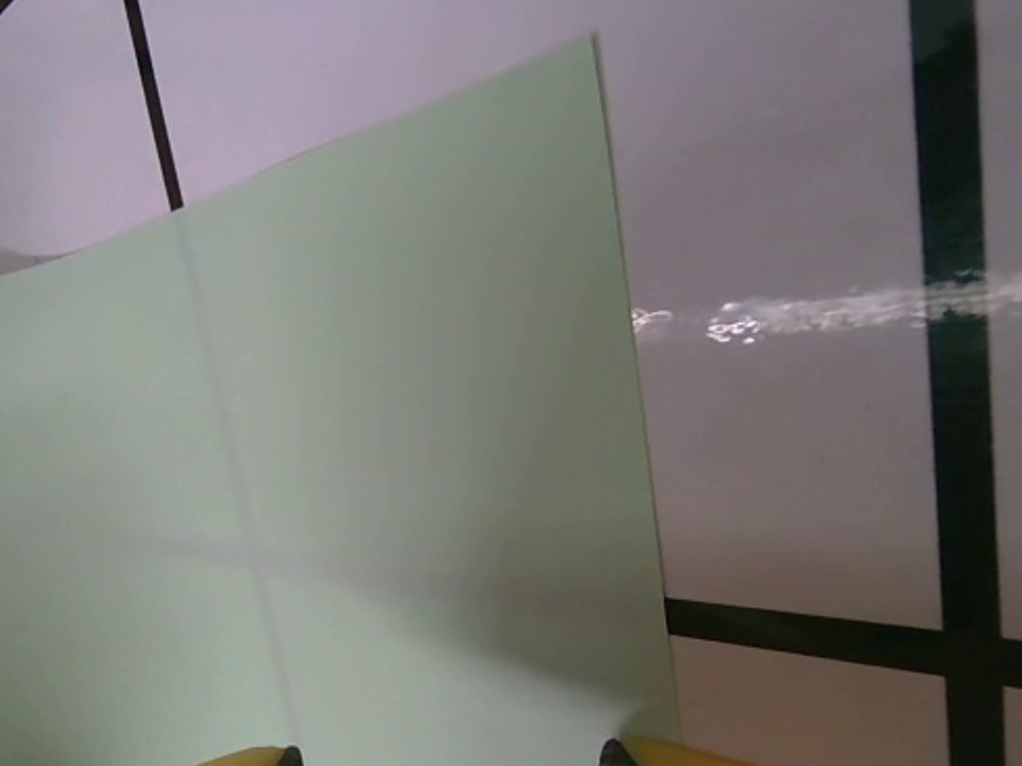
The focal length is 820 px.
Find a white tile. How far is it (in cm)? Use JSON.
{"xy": [856, 729], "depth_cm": 7.2}
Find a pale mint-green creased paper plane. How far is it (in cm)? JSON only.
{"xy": [273, 469], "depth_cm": 12.3}
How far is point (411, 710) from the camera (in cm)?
11.6
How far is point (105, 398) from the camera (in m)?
0.154
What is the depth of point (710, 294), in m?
0.071
